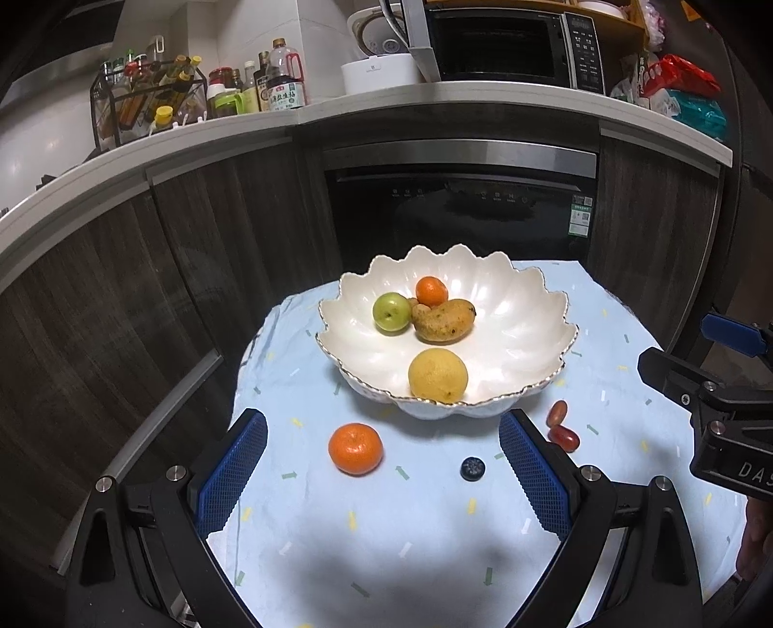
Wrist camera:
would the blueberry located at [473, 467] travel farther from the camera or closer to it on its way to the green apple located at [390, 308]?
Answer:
farther
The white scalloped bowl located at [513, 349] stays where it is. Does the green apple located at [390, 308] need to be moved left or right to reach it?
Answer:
right
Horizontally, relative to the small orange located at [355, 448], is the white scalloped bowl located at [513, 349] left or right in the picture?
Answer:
right
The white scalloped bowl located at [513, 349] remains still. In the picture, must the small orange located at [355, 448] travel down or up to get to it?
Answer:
up
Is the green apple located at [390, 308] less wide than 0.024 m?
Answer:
no
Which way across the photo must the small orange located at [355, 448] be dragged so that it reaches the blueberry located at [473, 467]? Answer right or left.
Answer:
right
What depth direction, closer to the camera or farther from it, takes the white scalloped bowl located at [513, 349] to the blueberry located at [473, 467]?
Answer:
closer
